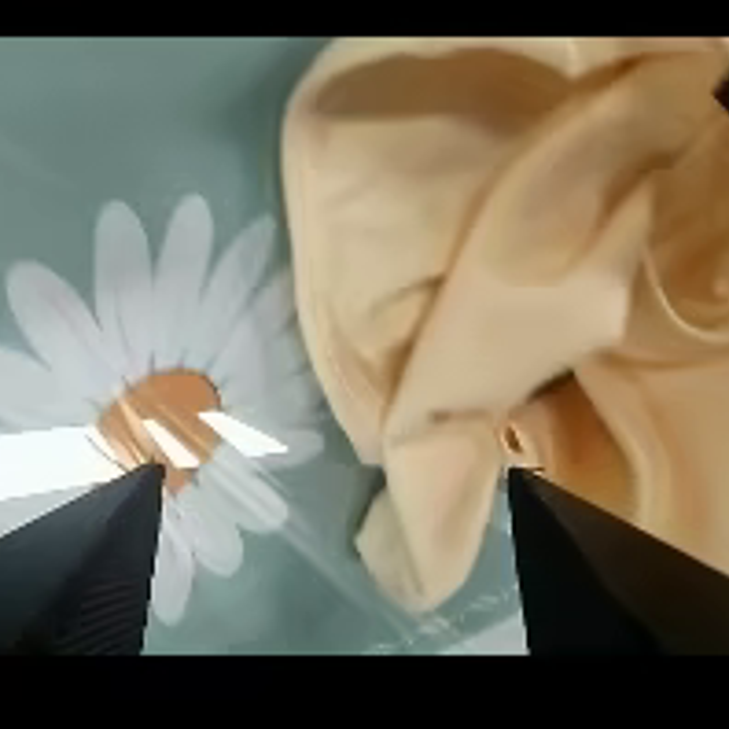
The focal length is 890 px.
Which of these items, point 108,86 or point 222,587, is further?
point 222,587

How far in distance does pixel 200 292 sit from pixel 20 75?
0.213ft

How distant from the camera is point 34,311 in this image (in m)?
0.183

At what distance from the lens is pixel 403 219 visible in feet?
0.797

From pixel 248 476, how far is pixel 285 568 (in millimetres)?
44

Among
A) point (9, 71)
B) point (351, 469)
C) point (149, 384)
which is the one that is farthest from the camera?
point (351, 469)

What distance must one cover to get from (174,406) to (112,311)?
0.110 ft

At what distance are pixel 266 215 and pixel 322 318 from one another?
35 mm

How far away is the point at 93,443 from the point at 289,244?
0.069 meters

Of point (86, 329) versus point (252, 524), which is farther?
point (252, 524)

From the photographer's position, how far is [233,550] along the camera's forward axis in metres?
0.254

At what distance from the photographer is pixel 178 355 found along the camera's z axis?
214 mm

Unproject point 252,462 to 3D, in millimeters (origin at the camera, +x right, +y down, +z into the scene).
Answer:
(-31, 27, 248)

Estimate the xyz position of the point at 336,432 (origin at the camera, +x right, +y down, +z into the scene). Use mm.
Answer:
(-8, 21, 270)

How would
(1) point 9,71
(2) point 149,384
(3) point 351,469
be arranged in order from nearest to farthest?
1. (1) point 9,71
2. (2) point 149,384
3. (3) point 351,469

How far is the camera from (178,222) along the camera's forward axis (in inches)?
7.84

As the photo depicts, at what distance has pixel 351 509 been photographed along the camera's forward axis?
292 mm

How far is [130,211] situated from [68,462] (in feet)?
0.197

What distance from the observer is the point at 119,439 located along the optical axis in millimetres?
211

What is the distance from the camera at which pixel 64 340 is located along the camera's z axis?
19.1 centimetres

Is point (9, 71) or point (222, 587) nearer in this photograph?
point (9, 71)

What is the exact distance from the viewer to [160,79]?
0.185 metres

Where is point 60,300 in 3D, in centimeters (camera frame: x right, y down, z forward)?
(-6.4, -1.4, 18.6)
